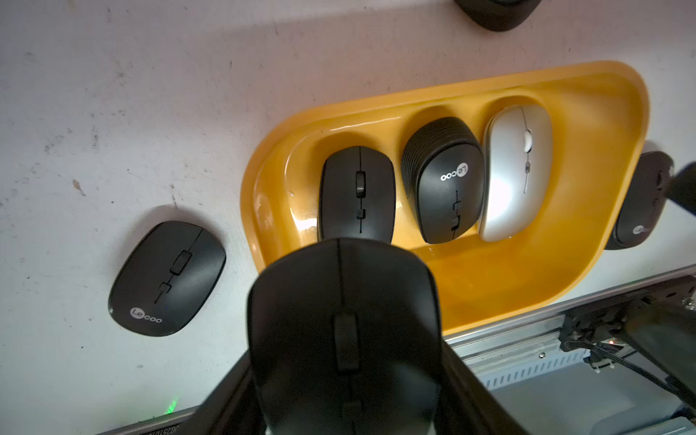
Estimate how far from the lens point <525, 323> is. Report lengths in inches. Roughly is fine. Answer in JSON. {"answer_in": 12}
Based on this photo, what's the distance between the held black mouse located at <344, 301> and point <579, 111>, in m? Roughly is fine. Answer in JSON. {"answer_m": 0.22}
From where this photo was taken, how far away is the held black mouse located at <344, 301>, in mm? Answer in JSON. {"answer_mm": 68}
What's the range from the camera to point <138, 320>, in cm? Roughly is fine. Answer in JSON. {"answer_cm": 17}
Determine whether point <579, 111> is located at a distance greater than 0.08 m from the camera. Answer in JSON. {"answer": true}
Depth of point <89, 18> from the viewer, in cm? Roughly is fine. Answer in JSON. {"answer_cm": 13}
